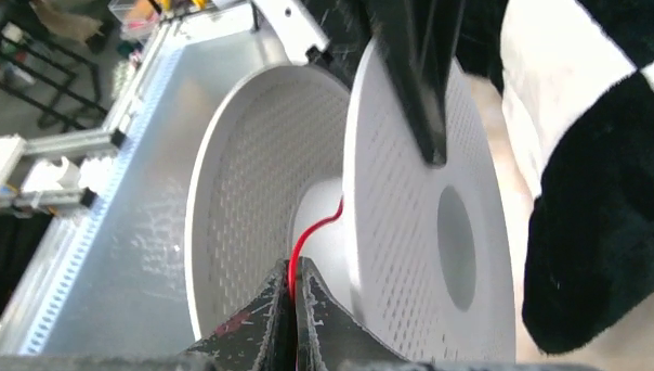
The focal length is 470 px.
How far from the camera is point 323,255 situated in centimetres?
20.1

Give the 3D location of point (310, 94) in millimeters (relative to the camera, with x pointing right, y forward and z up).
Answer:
(-9, 233, 44)

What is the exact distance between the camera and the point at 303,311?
9.9 cm

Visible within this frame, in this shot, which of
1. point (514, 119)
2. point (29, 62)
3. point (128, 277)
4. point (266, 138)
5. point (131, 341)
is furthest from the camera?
point (29, 62)

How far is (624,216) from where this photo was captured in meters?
0.302

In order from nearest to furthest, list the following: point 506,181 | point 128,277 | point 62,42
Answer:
1. point 506,181
2. point 128,277
3. point 62,42

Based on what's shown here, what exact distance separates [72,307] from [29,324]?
0.278ft

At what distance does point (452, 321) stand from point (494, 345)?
60 mm

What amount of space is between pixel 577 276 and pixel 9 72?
10.003 feet

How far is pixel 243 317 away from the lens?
0.095 m

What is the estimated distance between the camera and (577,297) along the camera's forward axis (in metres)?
0.319

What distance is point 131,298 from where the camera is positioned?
0.598 metres

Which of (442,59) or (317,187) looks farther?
(317,187)

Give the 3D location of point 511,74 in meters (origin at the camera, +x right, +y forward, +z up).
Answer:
(0.164, 0.428, 0.099)

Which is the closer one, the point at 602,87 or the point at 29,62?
the point at 602,87

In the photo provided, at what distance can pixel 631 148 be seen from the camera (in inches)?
11.68

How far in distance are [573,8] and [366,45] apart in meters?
0.263

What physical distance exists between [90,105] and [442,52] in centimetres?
257.3

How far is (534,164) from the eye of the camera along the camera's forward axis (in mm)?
392

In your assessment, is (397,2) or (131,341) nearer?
(397,2)

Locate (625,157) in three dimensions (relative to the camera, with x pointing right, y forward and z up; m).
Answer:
(0.186, 0.300, 0.017)

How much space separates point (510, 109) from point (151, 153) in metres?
0.552

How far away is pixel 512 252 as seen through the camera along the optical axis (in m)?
0.435
